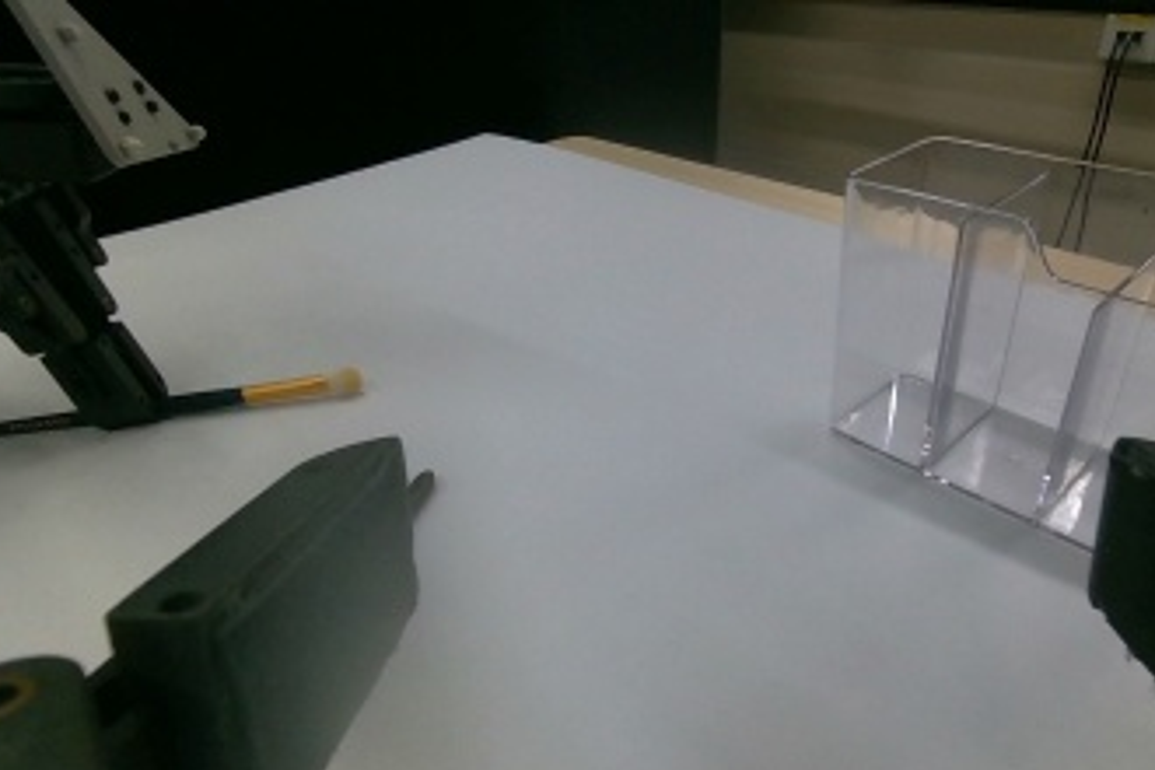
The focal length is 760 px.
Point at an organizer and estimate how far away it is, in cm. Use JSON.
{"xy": [1079, 299], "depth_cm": 20.5}
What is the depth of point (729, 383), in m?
0.330
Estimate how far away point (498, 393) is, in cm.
33.0
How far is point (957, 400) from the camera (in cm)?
24.9
